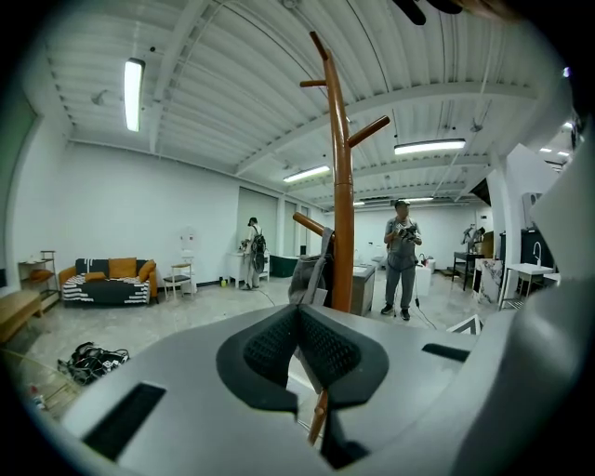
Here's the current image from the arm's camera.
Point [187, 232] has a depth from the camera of 293 cm.
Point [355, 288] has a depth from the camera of 169 cm.
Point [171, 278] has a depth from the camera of 206 cm.
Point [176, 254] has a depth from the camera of 274 cm.
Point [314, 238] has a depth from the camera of 709 cm.
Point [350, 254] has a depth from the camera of 25 cm.
